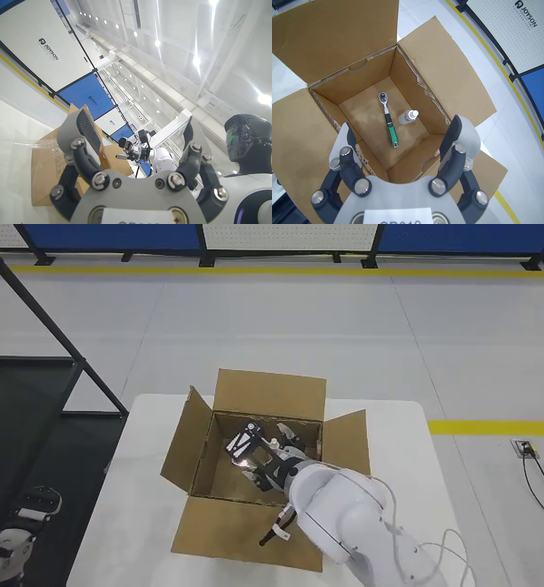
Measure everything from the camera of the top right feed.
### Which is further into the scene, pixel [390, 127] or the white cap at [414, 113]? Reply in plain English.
When pixel [390, 127] and the white cap at [414, 113] are compared by camera distance, the farther is pixel [390, 127].

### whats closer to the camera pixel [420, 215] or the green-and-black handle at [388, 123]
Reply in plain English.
In the comparison between pixel [420, 215] and the green-and-black handle at [388, 123], the closer to the camera is pixel [420, 215].

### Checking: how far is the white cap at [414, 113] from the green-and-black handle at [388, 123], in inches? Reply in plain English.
The real-world distance between the white cap at [414, 113] and the green-and-black handle at [388, 123] is approximately 5.1in.

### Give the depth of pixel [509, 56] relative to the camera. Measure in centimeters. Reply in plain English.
The distance between the lens and pixel [509, 56] is 154.0cm.

